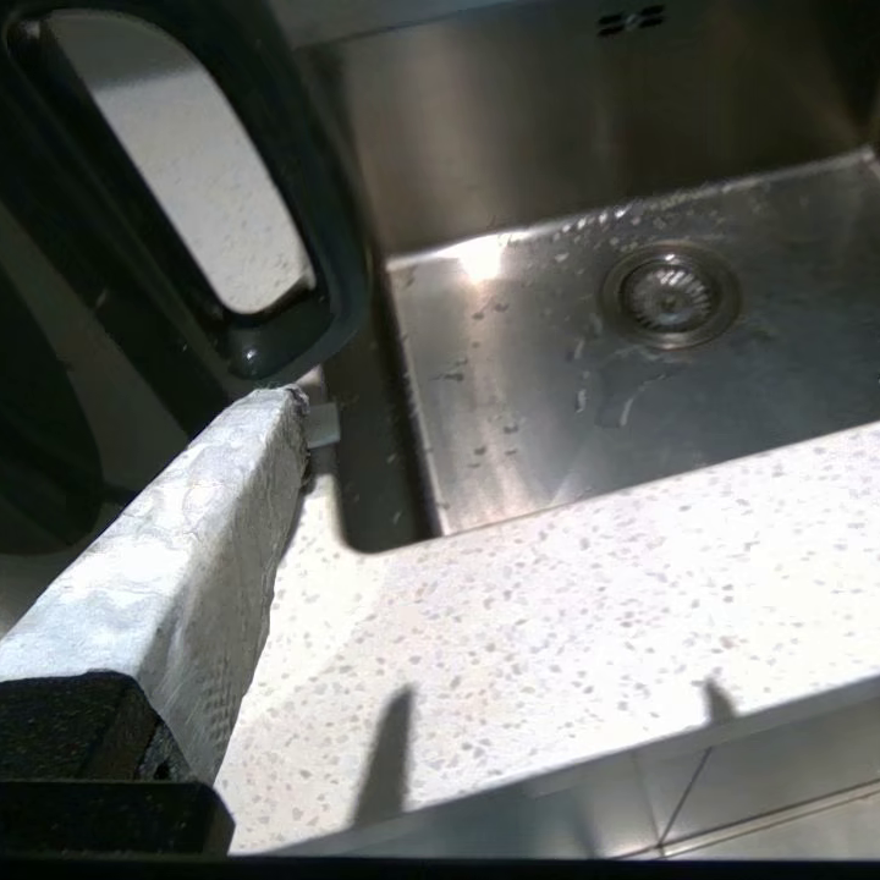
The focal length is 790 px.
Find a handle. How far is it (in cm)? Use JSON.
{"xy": [276, 344], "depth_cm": 26.5}
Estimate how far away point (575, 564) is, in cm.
31.0
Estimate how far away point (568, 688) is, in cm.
28.5
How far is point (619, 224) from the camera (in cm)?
71.6
